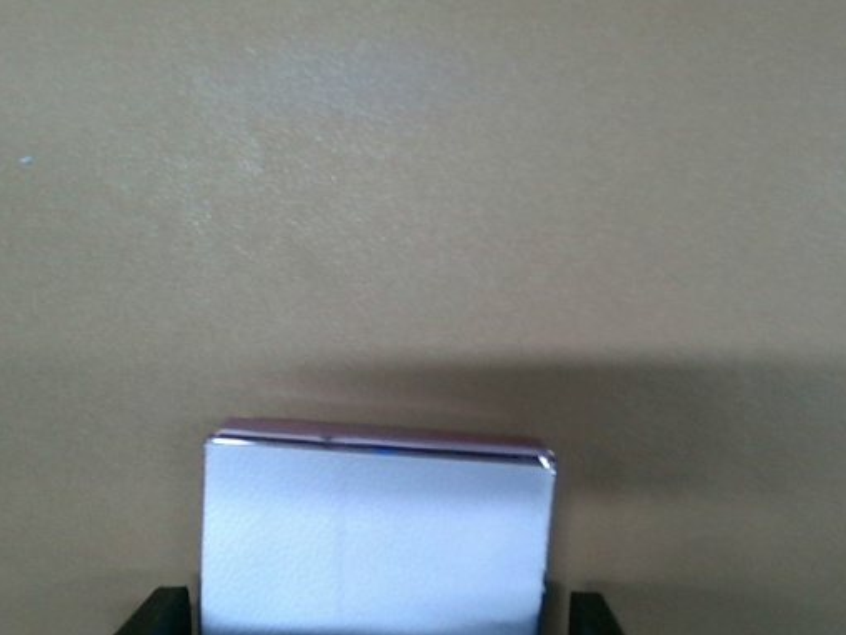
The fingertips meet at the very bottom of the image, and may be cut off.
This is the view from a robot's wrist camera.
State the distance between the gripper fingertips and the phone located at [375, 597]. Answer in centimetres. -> 2.8cm
